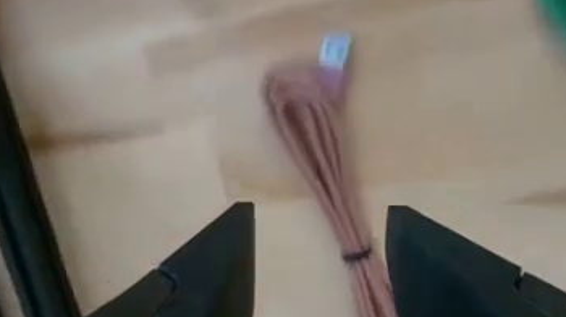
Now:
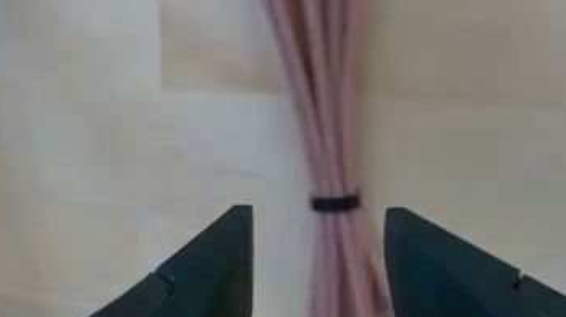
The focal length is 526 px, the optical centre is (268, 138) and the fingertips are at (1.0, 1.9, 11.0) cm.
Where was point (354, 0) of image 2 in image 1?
[339, 136]
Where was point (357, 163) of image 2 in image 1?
[364, 229]
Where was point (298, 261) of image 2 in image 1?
[342, 297]
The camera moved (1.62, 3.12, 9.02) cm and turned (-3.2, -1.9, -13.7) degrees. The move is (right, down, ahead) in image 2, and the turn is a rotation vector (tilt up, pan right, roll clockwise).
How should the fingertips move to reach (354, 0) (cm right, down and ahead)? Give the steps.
In image 1: (339, 136)
Lens distortion: small
With the camera's turn undone = (339, 136) rotated by (3.2, 1.9, 13.7) degrees = (359, 126)
Disparity in y = 126 - 0 = 126 px
Pixels from centre = 126 - 138 = -12 px
Depth = (focal length × move down - pixels from centre × move ahead) / disparity = (526 × 3.12 - (-12) × 9.02) / 126 = (1641.12 - (-108.24)) / 126 = 1749.36 / 126 = 13.9 cm
Right of the camera = (x - centre x) × depth / focal length = (354 - 268) × 13.9 / 526 = 2.3 cm
Down from the camera = (y - centre y) × depth / focal length = (0 - 138) × 13.9 / 526 = -3.6 cm
Offset = (right, down, depth) - fingertips = (2.3, -3.6, 13.9) - (1.0, 1.9, 11.0) = (1.3, -5.5, 2.9) cm
If I closed now, would that point be between the fingertips? no
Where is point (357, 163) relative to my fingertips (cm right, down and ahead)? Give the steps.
In image 1: (364, 229)
Lens distortion: small
With the camera's turn undone = (364, 229) rotated by (3.2, 1.9, 13.7) degrees = (360, 222)
Disparity in y = 222 - 163 = 59 px
Pixels from centre = 222 - 138 = 84 px
Depth = (focal length × move down - pixels from centre × move ahead) / disparity = (526 × 3.12 - 84 × 9.02) / 59 = (1641.12 - 757.68) / 59 = 883.44 / 59 = 15.0 cm
Right of the camera = (x - centre x) × depth / focal length = (357 - 268) × 15.0 / 526 = 2.5 cm
Down from the camera = (y - centre y) × depth / focal length = (163 - 138) × 15.0 / 526 = 0.7 cm
Offset = (right, down, depth) - fingertips = (2.5, 0.7, 15.0) - (1.0, 1.9, 11.0) = (1.5, -1.2, 4.0) cm
If I closed now, would that point be between the fingertips? no
